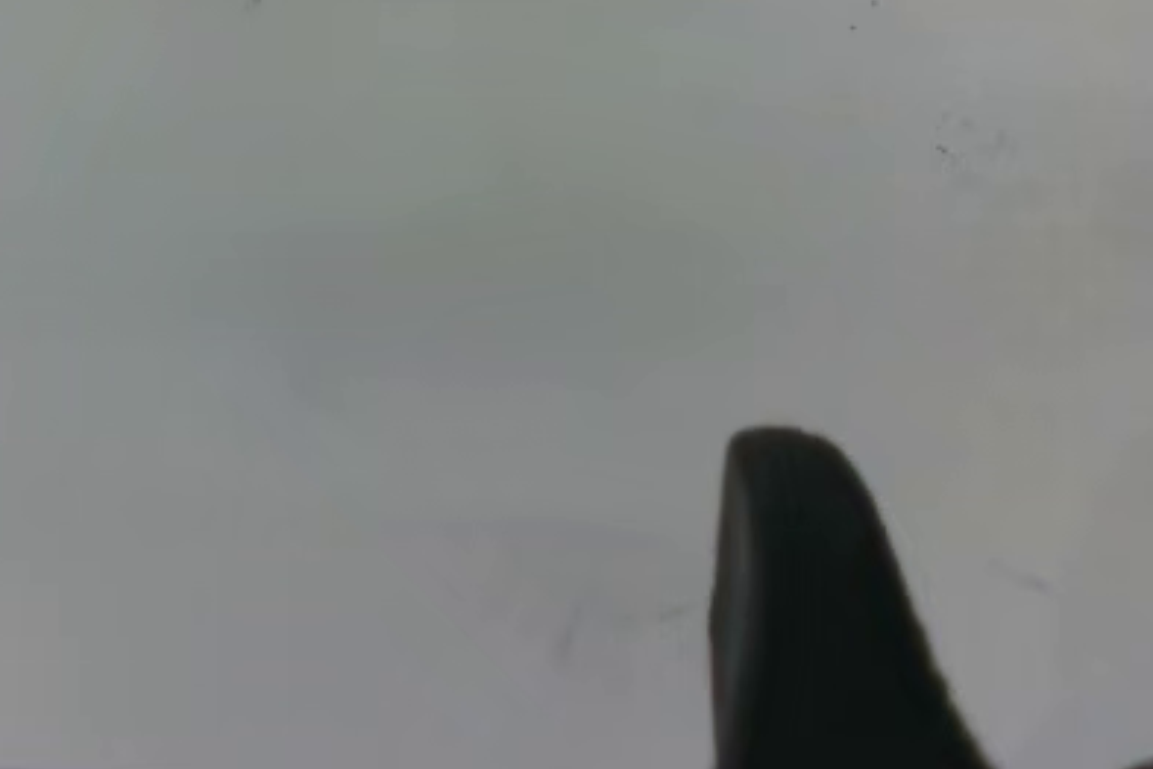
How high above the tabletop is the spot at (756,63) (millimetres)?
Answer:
Roughly 0 millimeters.
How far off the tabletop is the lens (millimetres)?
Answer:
Roughly 426 millimeters.
